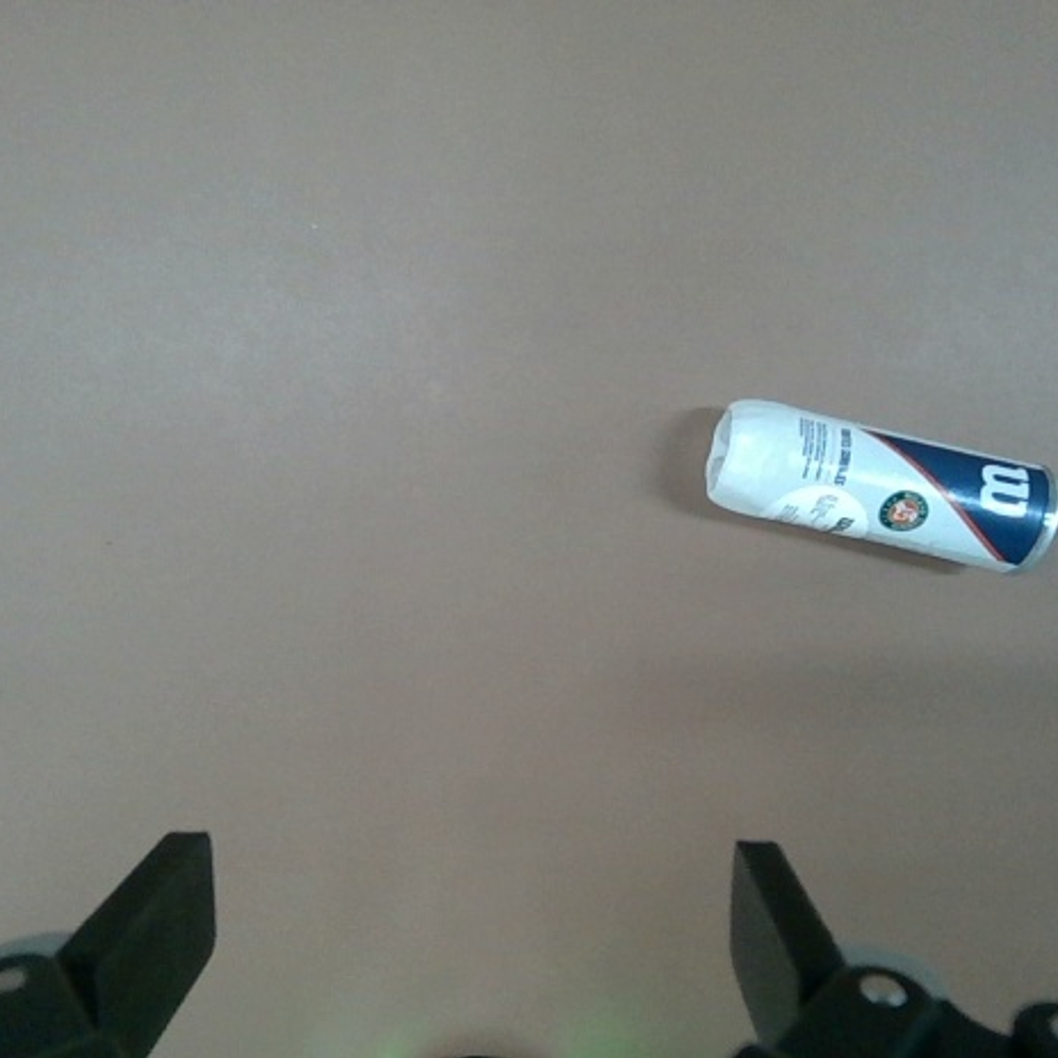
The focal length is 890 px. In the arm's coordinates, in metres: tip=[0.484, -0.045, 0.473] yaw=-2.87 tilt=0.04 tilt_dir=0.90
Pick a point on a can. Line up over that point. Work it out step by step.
Can: at (787, 466)
Where the gripper would land: (535, 570)
Gap right in the picture ~ 0.161 m
Gap up in the picture ~ 0.072 m
Picture right, in the arm's axes = (cos(yaw), sin(yaw)) = (cos(-2.87), sin(-2.87)) = (-0.963, -0.268)
Picture up, in the arm's axes = (-sin(yaw), cos(yaw)) = (0.268, -0.963)
Move = gap right * picture right + gap up * picture up = 0.161 * (-0.963, -0.268) + 0.072 * (0.268, -0.963) = (-0.136, -0.112) m
New position = tip + move = (0.484, -0.045) + (-0.136, -0.112) = (0.348, -0.157) m
Length of the move = sqrt((-0.136)**2 + (-0.112)**2) = 0.176 m
Lined up to begin with (within 0.02 m)? 0.176 >= 0.02, so no
